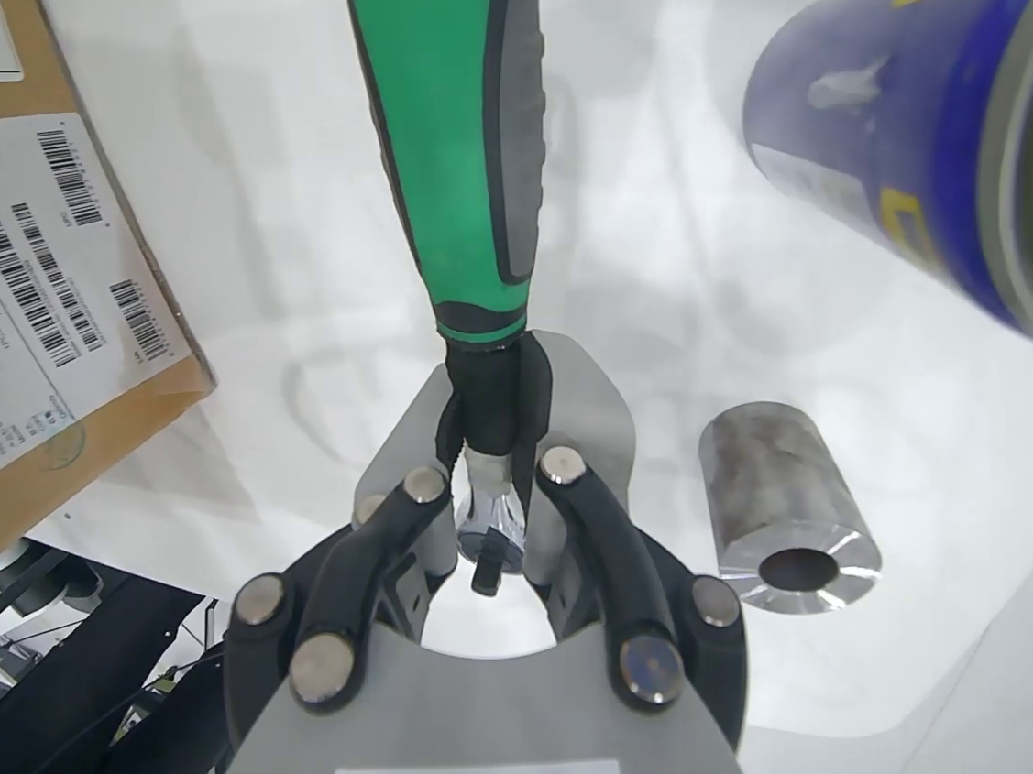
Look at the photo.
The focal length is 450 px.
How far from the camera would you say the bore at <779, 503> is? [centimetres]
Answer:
10.9
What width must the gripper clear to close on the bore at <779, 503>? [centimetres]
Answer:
3.9
